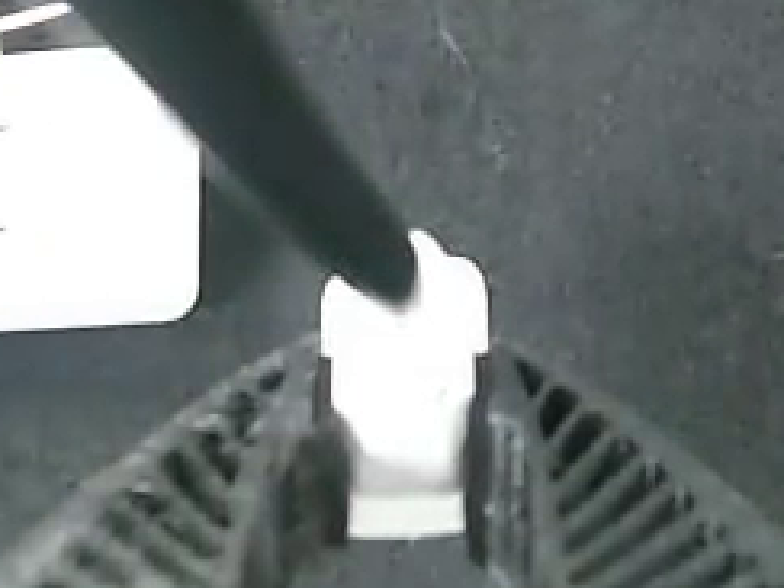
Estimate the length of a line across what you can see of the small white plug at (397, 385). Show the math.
Actual span ≈ 1.2 cm
Edge pixels: (332, 385), (477, 385)
Apparent span = 477 − 332 = 145 px
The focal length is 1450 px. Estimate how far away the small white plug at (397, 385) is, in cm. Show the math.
Distance = focal length × actual span / apparent span = 1450 × 1.2 / 145 = 12.0 cm
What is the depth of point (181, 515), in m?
0.102
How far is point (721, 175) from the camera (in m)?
0.188
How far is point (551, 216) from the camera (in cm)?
18.6
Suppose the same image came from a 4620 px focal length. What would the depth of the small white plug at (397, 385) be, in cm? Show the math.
Distance = focal length × actual span / apparent span = 4620 × 1.2 / 145 = 38.2 cm
